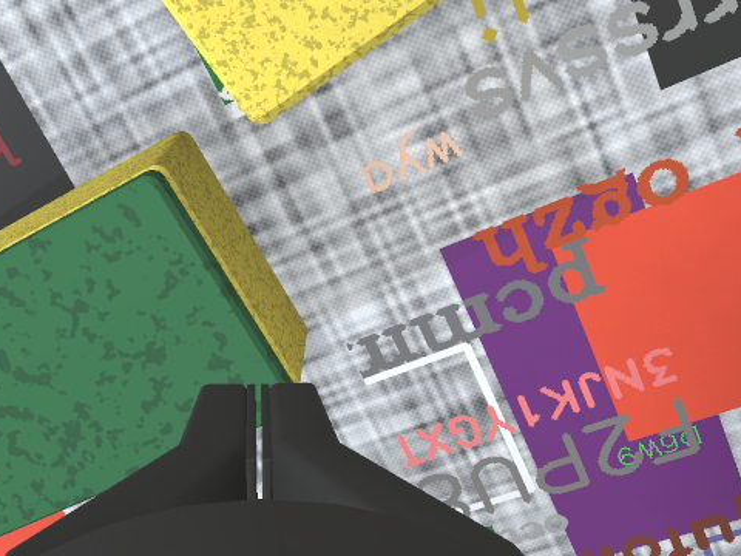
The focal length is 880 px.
point [621, 232] from fingertips, gripper axes:
3in to the right, 0in up and 3in forward.
the sponge seen at [71, 342] side relative to gripper (left/right):
Left.
point [470, 414] left/right from fingers:
2in to the right.
